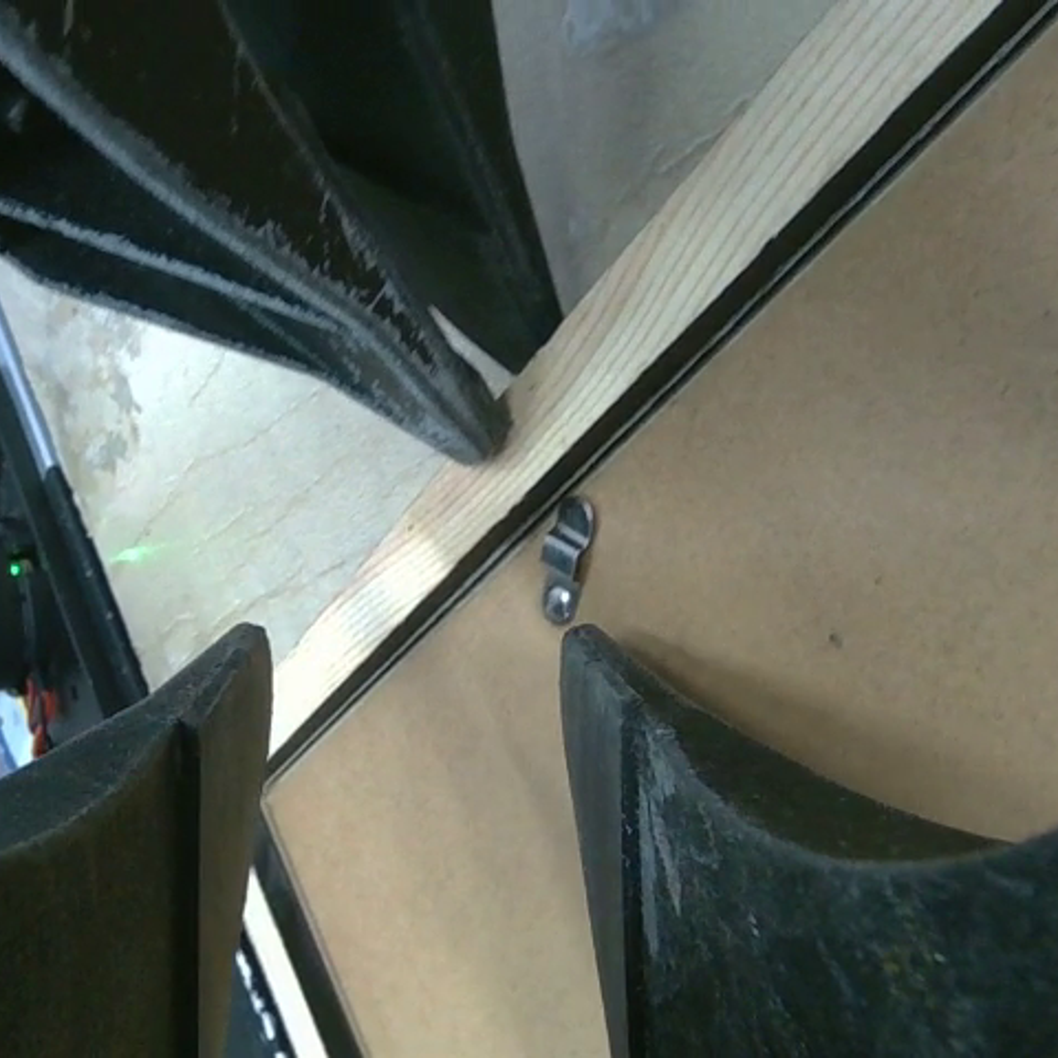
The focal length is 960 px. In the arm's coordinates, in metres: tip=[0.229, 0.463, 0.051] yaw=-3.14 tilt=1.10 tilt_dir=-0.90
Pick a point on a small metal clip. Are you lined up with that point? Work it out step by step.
Small metal clip: at (567, 541)
Spot straight below the gripper: (537, 620)
Gap right in the picture: about 0.009 m
Gap up in the picture: about 0.015 m
Picture right, in the arm's axes = (cos(yaw), sin(yaw)) = (cos(-3.14), sin(-3.14)) = (-1.000, -0.002)
Picture up, in the arm's axes = (-sin(yaw), cos(yaw)) = (0.002, -1.000)
Move = gap right * picture right + gap up * picture up = 0.009 * (-1.000, -0.002) + 0.015 * (0.002, -1.000) = (-0.009, -0.015) m
Target = tip + move = (0.229, 0.463) + (-0.009, -0.015) = (0.220, 0.448) m
Length of the move = sqrt((-0.009)^2 + (-0.015)^2) = 0.017 m
Lined up (within 0.02 m)? 0.017 < 0.02, so yes
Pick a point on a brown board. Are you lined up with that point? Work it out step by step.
Brown board: at (968, 556)
Spot straight below the gripper: (537, 620)
Gap right in the picture: about 0.070 m
Gap up in the picture: about 0.019 m
Picture right, in the arm's axes = (cos(yaw), sin(yaw)) = (cos(-3.14), sin(-3.14)) = (-1.000, -0.002)
Picture up, in the arm's axes = (-sin(yaw), cos(yaw)) = (0.002, -1.000)
Move = gap right * picture right + gap up * picture up = 0.070 * (-1.000, -0.002) + 0.019 * (0.002, -1.000) = (-0.070, -0.019) m
Target = tip + move = (0.229, 0.463) + (-0.070, -0.019) = (0.159, 0.444) m
Length of the move = sqrt((-0.070)^2 + (-0.019)^2) = 0.073 m
Lined up (within 0.02 m)? 0.073 >= 0.02, so no
